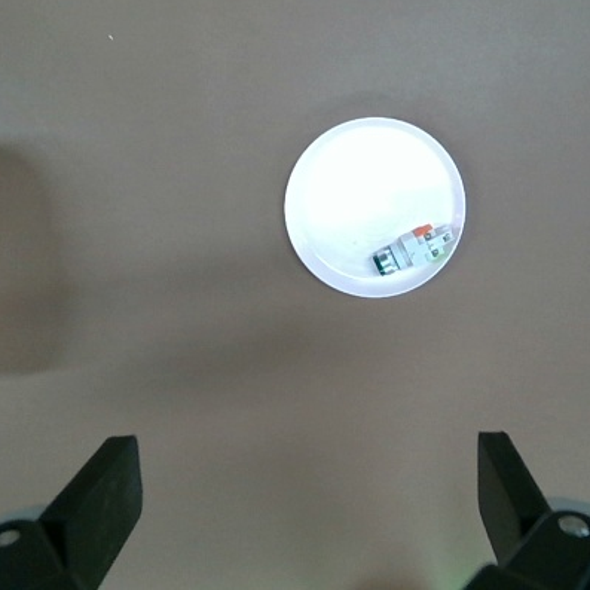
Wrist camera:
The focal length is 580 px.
Q1. The pink plate width?
A1. about 18.6 cm

